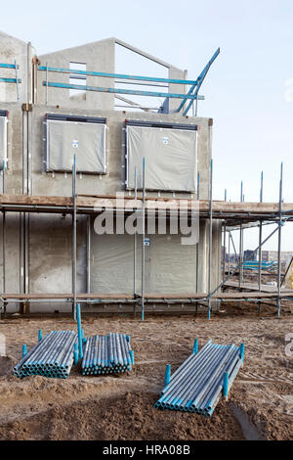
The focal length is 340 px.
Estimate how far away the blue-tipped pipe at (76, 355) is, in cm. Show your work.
Edge pixels: (76, 341), (76, 365)
Physical size ≈ 38.9 cm
Apparent size = 365 − 341 = 24 px
Depth = focal length × physical size ÷ apparent size = 340 × 38.9 ÷ 24 = 551.1 cm
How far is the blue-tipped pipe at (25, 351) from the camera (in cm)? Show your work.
Edge pixels: (23, 344), (23, 357)
Physical size ≈ 23.1 cm
Apparent size = 357 − 344 = 13 px
Depth = focal length × physical size ÷ apparent size = 340 × 23.1 ÷ 13 = 604.2 cm
